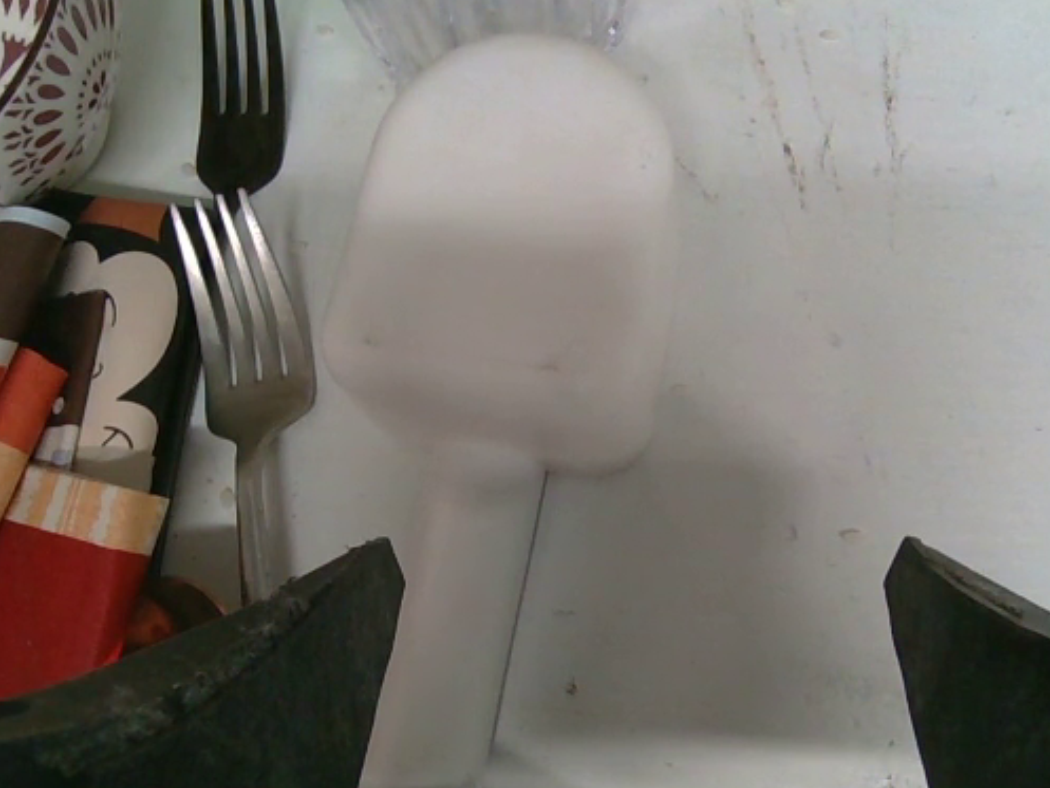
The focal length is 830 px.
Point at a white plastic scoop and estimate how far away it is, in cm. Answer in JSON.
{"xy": [499, 311], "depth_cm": 15.3}
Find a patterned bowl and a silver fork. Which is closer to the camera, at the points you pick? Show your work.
Patterned bowl: at (11, 32), depth ≈ 16.1 cm
Silver fork: at (252, 336), depth ≈ 19.7 cm
Comparison: 16.1 < 19.7
Answer: patterned bowl
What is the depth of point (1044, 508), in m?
0.172
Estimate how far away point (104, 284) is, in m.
0.193
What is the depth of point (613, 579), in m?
0.180
